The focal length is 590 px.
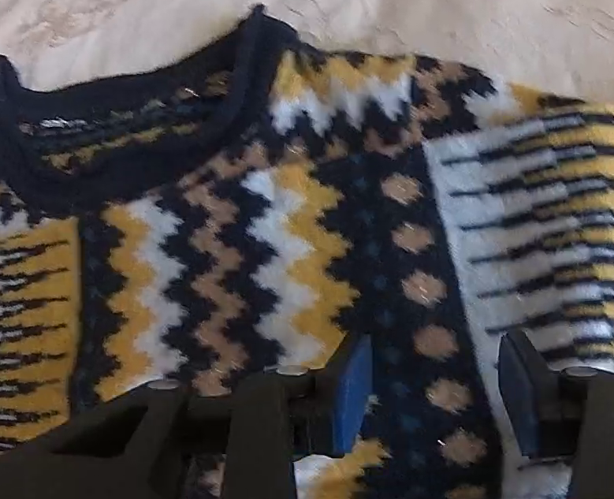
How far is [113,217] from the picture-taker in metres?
0.225

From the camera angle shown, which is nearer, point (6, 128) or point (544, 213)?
point (544, 213)

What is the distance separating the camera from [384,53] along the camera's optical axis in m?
0.231

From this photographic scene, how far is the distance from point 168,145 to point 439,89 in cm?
11.3

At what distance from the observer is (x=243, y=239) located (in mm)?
208

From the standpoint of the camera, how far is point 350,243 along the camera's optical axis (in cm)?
19.6

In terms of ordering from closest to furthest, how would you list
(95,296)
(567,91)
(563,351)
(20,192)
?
(563,351) → (567,91) → (95,296) → (20,192)

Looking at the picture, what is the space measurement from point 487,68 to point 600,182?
0.069m

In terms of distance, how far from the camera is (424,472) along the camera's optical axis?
15.8 cm

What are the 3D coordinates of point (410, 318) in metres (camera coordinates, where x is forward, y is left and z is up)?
(0.182, -0.032, -0.022)

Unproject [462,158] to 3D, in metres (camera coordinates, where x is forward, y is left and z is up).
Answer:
(0.194, -0.052, 0.031)

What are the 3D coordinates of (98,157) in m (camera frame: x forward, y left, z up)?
(0.253, 0.096, 0.040)

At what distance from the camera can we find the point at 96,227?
0.226m

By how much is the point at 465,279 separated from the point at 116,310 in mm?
126

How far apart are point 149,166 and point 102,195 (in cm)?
2.5

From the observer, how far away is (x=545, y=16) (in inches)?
8.36

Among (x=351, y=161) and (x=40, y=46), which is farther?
(x=40, y=46)

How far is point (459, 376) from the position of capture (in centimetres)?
16.9

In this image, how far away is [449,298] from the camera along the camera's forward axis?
0.181 metres

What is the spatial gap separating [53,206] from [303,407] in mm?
193

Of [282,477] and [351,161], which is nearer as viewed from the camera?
[282,477]

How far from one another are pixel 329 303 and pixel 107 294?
0.290ft

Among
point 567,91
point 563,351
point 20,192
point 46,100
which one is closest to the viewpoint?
point 563,351
